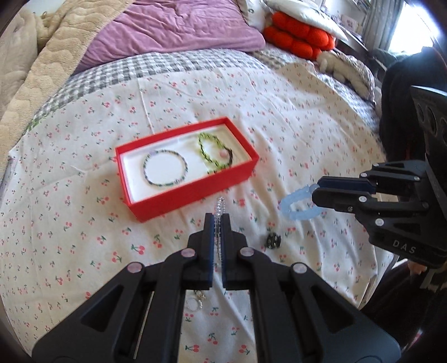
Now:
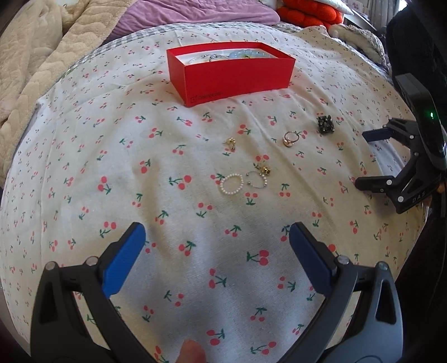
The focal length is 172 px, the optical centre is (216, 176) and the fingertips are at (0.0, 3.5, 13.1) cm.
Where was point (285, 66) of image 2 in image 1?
[244, 168]
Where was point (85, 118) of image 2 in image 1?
[54, 213]
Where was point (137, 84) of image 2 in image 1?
[94, 179]
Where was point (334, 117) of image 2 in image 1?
[284, 229]
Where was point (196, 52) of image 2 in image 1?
[149, 144]
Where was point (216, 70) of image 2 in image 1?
[164, 198]
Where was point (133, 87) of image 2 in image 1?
[91, 183]
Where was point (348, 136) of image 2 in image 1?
[293, 249]
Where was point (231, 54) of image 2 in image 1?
[187, 144]
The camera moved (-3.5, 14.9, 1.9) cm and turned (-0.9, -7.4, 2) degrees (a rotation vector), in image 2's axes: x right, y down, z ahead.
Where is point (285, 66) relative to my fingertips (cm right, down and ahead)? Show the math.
Same point in image 1: (244, 168)
Lens distortion: too large to triangulate
Estimated depth ≈ 20.3 cm
Right of the camera ≈ 10.3 cm
Down from the camera ≈ -16.4 cm
Offset = (right, down, depth) - fingertips = (10.3, -16.4, 20.3) - (0.0, 3.5, 13.1) = (10.3, -19.9, 7.2) cm
Would closing now pinch that exact spot? no
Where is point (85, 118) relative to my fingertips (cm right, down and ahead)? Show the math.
Same point in image 1: (54, 213)
Lens distortion: too large to triangulate
Estimated depth ≈ 19.1 cm
Right of the camera ≈ -19.6 cm
Down from the camera ≈ -8.6 cm
Offset = (right, down, depth) - fingertips = (-19.6, -8.6, 19.1) - (0.0, 3.5, 13.1) = (-19.6, -12.1, 6.0) cm
Would closing now pinch that exact spot? no
